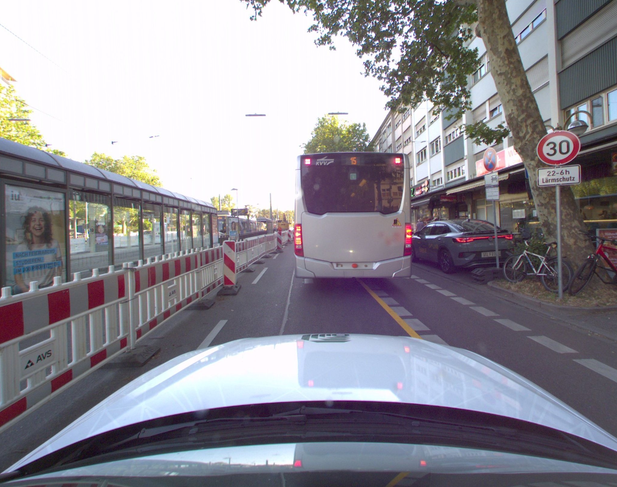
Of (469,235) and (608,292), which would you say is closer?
(608,292)

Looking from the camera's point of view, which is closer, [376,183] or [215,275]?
[376,183]

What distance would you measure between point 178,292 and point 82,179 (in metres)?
3.65

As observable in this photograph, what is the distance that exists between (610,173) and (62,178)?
15.7 m

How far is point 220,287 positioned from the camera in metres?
7.33

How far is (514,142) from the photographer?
571 centimetres

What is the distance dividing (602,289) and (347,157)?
535 centimetres

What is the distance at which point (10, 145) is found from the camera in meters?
4.98

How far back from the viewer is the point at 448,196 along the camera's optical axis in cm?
1954

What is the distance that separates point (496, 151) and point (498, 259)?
104 inches

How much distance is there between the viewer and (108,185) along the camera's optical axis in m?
7.17

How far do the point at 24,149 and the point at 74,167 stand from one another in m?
1.17

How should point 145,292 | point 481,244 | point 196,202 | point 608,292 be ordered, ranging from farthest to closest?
point 196,202
point 481,244
point 608,292
point 145,292

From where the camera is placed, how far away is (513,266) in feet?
21.2

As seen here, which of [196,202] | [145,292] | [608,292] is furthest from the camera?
[196,202]

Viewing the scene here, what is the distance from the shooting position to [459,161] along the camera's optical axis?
19.8 meters

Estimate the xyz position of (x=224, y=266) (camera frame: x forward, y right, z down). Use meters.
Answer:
(7.24, -2.02, 0.52)

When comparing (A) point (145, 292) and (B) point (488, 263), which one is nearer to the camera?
(A) point (145, 292)

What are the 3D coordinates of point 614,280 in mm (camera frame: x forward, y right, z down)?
(5037, 5469, 644)

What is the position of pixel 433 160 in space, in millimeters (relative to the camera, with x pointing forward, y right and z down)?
(24653, 10919, -7193)

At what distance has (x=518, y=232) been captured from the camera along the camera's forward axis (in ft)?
21.8

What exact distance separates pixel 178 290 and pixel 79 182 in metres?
3.56

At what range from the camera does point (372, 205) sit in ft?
20.0
